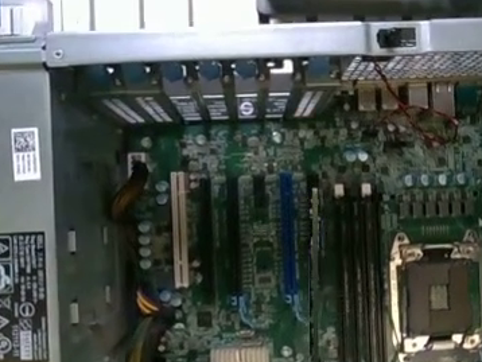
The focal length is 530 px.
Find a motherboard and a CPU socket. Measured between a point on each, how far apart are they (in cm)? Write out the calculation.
Motherboard: pixel (352, 248), depth ≈ 41.1 cm
CPU socket: pixel (439, 314), depth ≈ 41.3 cm
Offset across the image ≈ 8.6 cm
Depth offset = 41.3 - 41.1 = 0.2 cm
Distance = sqrt(offset across the image^2 + depth offset^2) = sqrt(8.6^2 + 0.2^2) = 8.6 cm
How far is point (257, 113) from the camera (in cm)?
38.7
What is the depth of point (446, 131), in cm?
41.9
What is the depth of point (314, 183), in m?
0.41
